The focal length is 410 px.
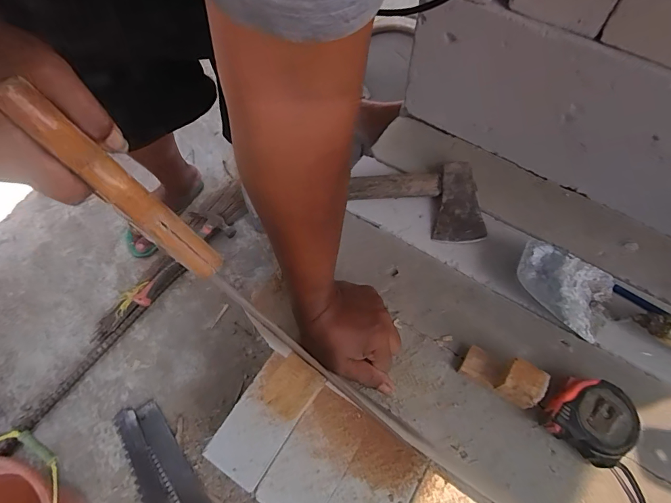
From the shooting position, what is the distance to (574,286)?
19.44 inches

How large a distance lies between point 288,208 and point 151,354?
29.69 inches

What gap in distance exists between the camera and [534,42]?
45.4cm

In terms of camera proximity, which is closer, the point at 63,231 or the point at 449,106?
the point at 449,106

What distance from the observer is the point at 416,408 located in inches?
18.13

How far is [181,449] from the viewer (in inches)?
31.92

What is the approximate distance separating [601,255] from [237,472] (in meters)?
0.614

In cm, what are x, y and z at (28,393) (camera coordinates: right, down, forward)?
(-65.9, 30.6, 88.0)

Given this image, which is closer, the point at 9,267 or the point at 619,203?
the point at 619,203

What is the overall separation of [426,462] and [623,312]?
34.9 centimetres

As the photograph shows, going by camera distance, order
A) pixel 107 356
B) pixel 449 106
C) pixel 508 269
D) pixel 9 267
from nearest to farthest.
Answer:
pixel 508 269
pixel 449 106
pixel 107 356
pixel 9 267

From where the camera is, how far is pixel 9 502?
2.403ft

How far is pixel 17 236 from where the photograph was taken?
1058mm

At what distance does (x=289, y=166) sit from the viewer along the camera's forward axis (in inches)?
11.01

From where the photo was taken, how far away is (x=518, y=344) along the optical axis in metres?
0.488

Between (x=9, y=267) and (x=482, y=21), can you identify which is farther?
(x=9, y=267)

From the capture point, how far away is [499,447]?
0.444m

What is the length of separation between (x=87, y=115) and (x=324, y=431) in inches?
21.45

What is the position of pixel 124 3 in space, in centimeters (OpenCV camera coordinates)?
(-19.9, -23.4, 38.5)

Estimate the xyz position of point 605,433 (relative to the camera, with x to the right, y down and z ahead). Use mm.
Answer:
(274, 184, 408)

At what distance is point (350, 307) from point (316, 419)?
0.971 ft

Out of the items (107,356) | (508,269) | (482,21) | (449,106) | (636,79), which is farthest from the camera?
(107,356)

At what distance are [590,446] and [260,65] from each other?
1.523 ft
